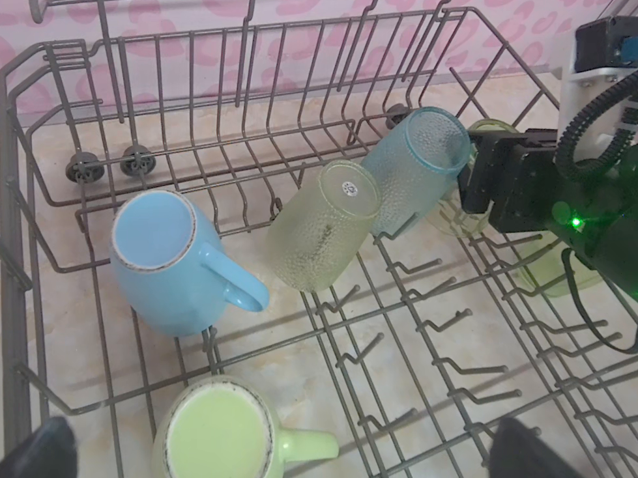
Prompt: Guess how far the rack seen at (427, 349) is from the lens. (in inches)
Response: That's 16.7 inches.

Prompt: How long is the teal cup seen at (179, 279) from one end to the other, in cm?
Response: I make the teal cup seen at (179, 279) about 10.6 centimeters.

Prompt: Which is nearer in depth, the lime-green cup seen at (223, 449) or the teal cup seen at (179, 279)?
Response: The nearer one is the lime-green cup.

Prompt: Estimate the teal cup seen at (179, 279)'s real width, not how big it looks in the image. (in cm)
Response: Approximately 7.4 centimeters.

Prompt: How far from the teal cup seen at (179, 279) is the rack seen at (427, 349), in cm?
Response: Approximately 26.9 centimeters.

